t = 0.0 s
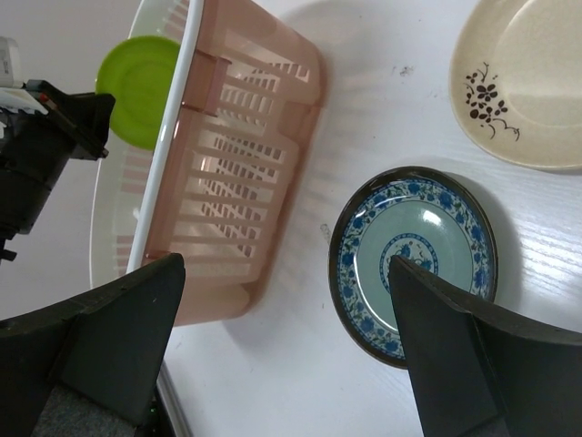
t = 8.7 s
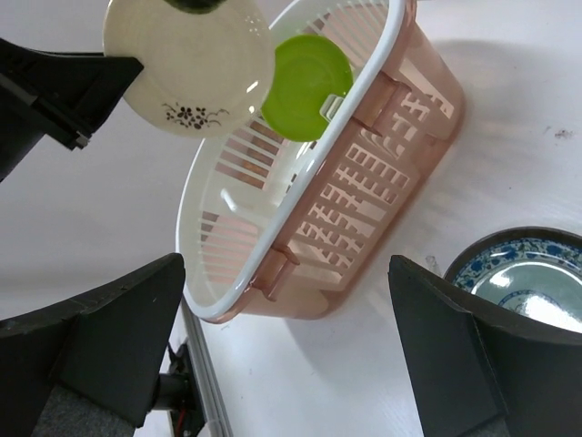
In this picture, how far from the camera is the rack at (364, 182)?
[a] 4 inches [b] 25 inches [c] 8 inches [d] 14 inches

[d]

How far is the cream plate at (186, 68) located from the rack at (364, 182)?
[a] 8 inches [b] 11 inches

[a]

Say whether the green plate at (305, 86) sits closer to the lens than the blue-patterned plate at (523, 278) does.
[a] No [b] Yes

[a]

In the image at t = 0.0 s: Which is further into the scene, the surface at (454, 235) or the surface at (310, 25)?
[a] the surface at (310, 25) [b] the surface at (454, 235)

[a]

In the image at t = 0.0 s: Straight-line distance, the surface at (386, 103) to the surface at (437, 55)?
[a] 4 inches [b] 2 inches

[b]

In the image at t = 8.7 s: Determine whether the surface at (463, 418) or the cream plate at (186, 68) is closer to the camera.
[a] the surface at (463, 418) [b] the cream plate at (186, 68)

[a]

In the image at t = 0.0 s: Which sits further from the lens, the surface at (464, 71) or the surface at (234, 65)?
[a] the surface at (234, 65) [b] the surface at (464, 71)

[a]

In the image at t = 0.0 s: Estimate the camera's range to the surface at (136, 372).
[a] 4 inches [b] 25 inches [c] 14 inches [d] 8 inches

[a]

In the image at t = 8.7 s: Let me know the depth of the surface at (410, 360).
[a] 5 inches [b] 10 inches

[a]

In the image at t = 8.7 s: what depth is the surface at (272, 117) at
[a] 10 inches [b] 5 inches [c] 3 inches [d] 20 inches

[d]

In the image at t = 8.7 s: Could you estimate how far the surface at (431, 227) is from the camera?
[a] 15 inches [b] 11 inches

[a]

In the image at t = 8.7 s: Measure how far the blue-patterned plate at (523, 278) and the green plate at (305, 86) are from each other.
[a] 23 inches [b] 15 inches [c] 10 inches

[b]

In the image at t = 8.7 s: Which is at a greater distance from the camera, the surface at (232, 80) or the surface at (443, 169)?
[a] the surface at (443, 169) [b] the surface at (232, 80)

[a]

